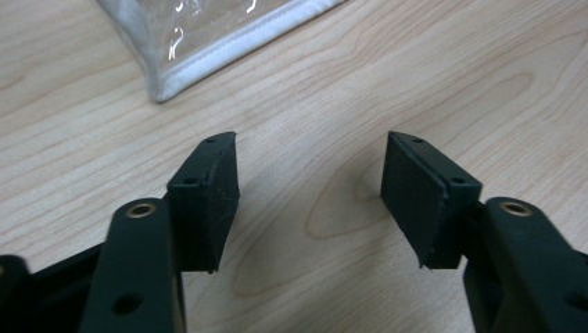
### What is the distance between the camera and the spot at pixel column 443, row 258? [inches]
3.0 in

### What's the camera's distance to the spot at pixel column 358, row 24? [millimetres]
148 mm

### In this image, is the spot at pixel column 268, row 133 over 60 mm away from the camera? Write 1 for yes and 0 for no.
1

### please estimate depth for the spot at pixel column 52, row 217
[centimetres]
10.2 cm

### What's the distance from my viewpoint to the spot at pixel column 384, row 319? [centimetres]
9.1 cm

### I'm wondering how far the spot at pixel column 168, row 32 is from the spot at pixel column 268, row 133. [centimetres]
7.5 cm

